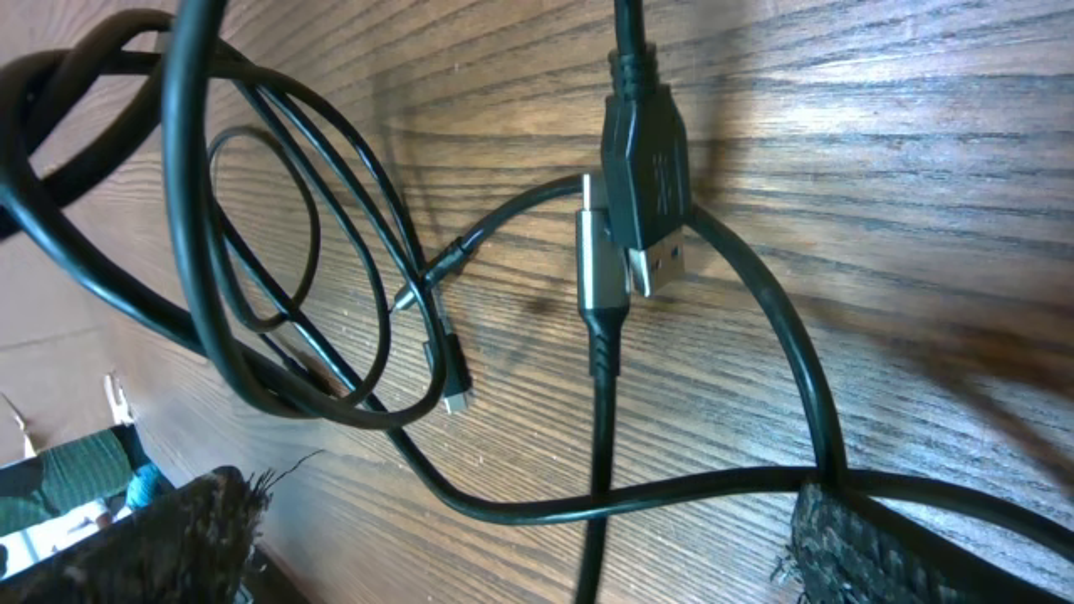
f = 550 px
[INFO] true length of the plug @ (643, 140): 45 millimeters.
[INFO] the plug @ (643, 140) distance to camera: 92 millimeters.
[INFO] the plug @ (643, 140) width (real): 16 millimeters.
